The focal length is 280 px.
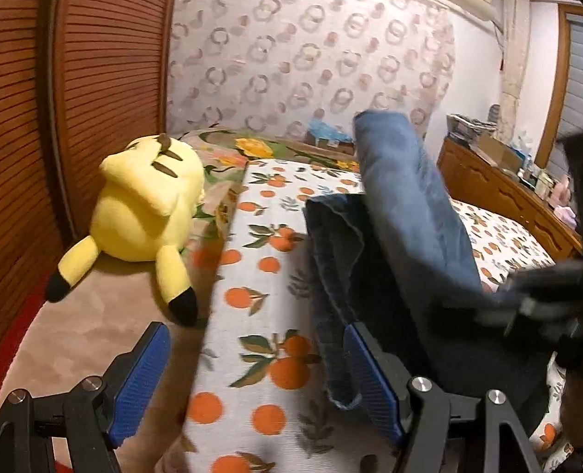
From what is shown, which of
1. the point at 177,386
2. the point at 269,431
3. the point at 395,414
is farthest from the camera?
the point at 177,386

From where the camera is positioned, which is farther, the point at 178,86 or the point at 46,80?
the point at 178,86

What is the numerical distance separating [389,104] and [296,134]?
2.533ft

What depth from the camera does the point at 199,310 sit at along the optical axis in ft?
1.544

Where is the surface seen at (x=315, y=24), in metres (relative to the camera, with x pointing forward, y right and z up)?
(1.588, 0.221, 1.485)

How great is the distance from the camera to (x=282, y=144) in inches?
54.22

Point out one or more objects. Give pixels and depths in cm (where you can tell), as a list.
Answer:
- wooden slatted wardrobe (10,153)
- yellow plush toy (143,217): 46.3 cm
- wooden headboard (508,195)
- orange-print bed sheet (258,361): 16.6 cm
- patterned curtain (309,47): 168.5 cm

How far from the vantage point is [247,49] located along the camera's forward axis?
65.57 inches

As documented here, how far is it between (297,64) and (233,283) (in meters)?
1.988

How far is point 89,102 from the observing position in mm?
534

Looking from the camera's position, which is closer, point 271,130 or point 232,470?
point 232,470

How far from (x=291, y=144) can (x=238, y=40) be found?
0.979 meters

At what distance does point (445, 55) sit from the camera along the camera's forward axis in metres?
1.668

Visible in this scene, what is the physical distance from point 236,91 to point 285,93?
1.151 ft

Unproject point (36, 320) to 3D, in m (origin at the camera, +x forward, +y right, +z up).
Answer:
(0.318, -0.421, -0.135)

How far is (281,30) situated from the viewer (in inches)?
63.04

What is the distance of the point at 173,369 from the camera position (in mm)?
360

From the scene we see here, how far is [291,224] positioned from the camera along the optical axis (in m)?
0.301
